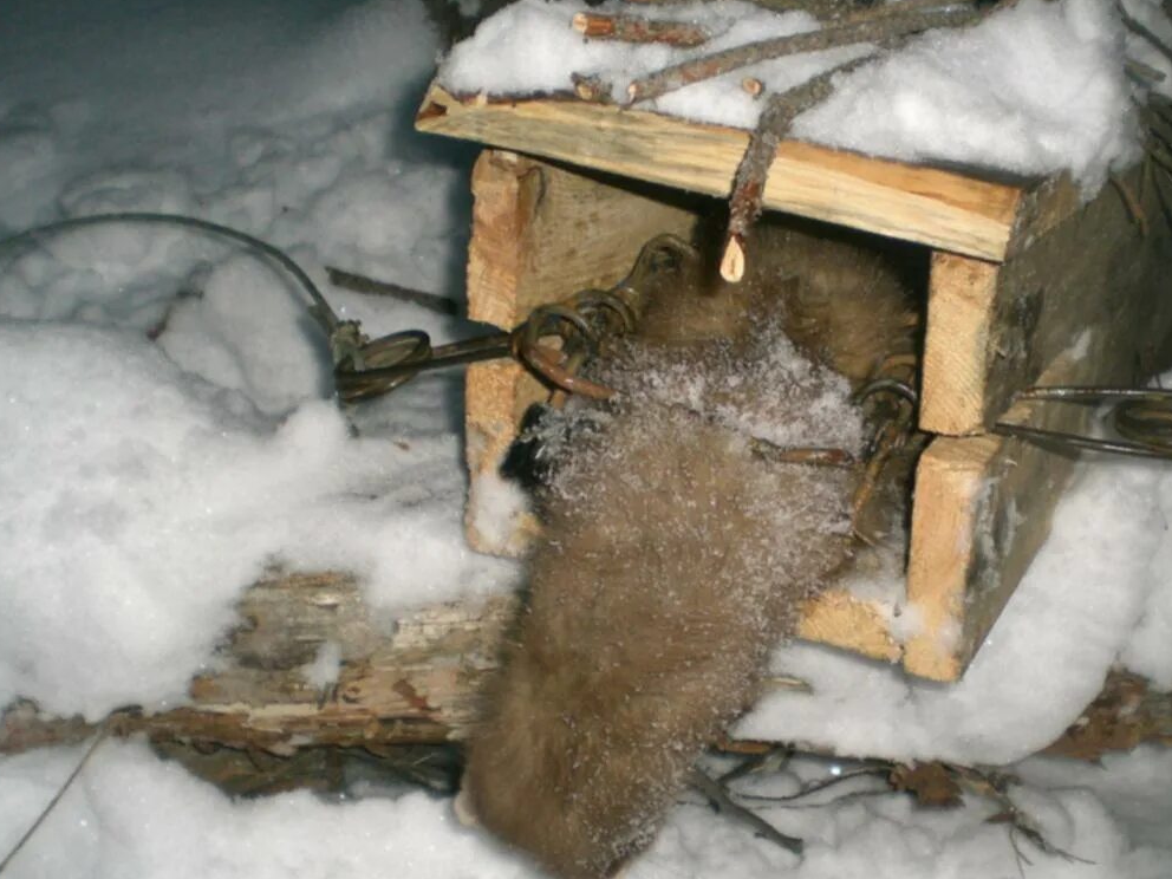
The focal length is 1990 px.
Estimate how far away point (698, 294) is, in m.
0.881
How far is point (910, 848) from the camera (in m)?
0.928
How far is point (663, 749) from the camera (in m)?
0.733
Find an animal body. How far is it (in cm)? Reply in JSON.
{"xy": [679, 547], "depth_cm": 75.4}
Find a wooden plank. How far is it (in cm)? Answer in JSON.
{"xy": [718, 158], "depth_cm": 71.9}
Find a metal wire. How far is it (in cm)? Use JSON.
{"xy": [1139, 421], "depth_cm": 79.2}
